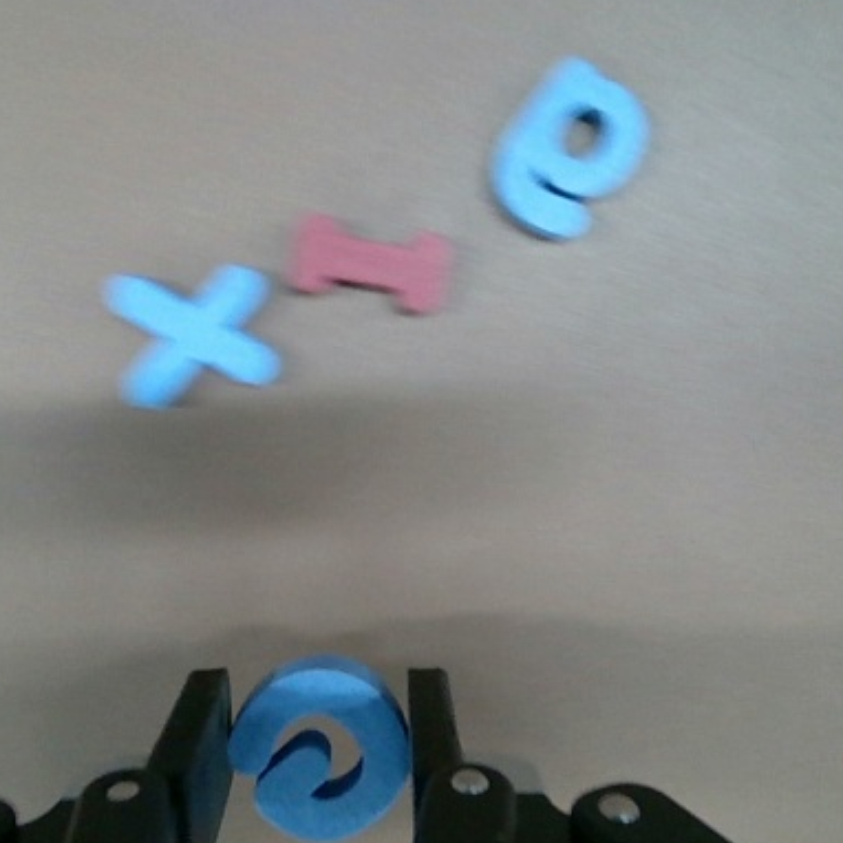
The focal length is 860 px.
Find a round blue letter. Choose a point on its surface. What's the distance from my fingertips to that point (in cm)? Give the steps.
Where the fingertips would meet: at (317, 713), depth ≈ 16.4 cm
Round blue letter: at (318, 751), depth ≈ 14.8 cm
Ahead = object depth - fingertip depth = 14.8 - 16.4 = -1.6 cm
Right of the fingertips ≈ 0.1 cm
Down from the fingertips ≈ 0.1 cm
Straight-line distance = sqrt(ahead^2 + right^2 + down^2) = sqrt((-1.6)^2 + 0.1^2 + 0.1^2) = 1.6 cm
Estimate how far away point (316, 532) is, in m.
0.19
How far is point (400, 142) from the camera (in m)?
0.18
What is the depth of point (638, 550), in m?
0.19
